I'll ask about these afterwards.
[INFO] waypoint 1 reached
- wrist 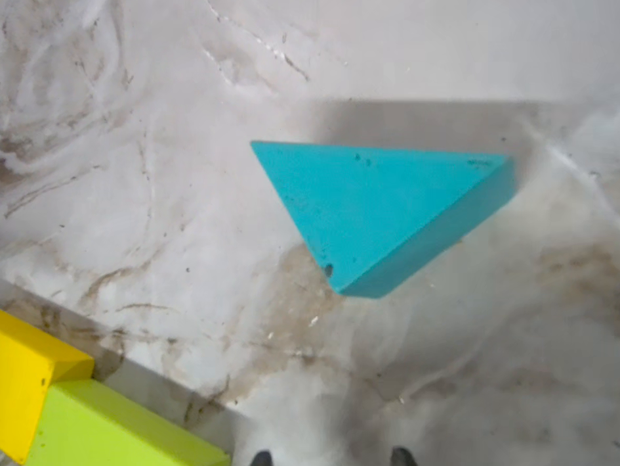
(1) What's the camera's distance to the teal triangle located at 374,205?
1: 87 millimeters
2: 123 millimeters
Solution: 1
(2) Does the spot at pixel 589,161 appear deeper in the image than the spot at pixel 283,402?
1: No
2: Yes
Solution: 1
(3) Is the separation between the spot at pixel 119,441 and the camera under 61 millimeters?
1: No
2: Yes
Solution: 1
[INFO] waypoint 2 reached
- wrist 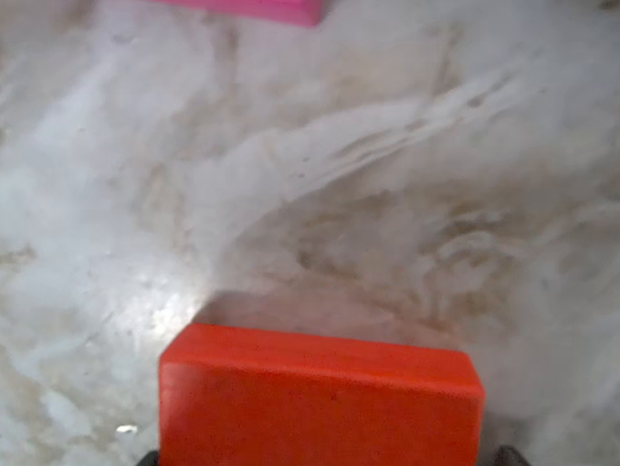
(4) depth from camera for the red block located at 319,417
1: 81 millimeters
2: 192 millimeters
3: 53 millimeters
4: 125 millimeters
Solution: 1
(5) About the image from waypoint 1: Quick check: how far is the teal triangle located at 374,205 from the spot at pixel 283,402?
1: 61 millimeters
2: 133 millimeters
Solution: 1
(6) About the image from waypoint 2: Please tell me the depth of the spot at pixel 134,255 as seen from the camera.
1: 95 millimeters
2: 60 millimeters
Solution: 1
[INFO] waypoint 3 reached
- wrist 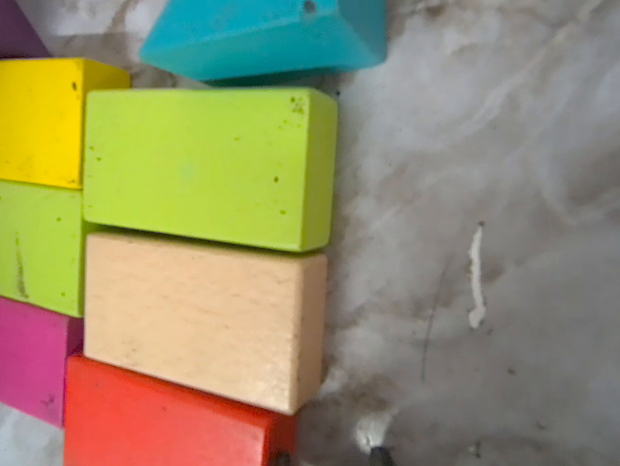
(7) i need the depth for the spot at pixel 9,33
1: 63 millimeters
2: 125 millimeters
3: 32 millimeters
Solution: 2
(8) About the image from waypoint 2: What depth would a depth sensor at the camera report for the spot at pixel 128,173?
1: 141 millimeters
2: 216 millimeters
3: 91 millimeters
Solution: 3
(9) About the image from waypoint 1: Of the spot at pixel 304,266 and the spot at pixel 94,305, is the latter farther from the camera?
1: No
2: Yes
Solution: 2
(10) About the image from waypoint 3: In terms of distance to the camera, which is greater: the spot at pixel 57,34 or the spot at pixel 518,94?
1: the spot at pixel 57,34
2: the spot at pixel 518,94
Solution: 1
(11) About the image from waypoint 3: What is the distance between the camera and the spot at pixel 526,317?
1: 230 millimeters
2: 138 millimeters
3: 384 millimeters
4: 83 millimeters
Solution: 4
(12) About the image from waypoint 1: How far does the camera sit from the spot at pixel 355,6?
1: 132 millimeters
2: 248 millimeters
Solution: 1
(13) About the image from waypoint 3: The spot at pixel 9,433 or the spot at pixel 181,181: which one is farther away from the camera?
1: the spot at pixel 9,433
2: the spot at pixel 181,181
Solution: 1
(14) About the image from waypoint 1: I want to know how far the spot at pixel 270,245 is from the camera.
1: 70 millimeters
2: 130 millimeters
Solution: 2
